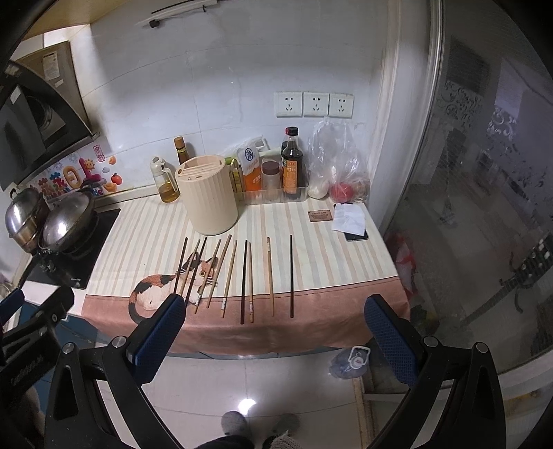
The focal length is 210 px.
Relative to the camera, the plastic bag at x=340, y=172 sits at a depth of 723 mm.
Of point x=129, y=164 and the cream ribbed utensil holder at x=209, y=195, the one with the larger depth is point x=129, y=164.
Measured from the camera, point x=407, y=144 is 589 mm away.
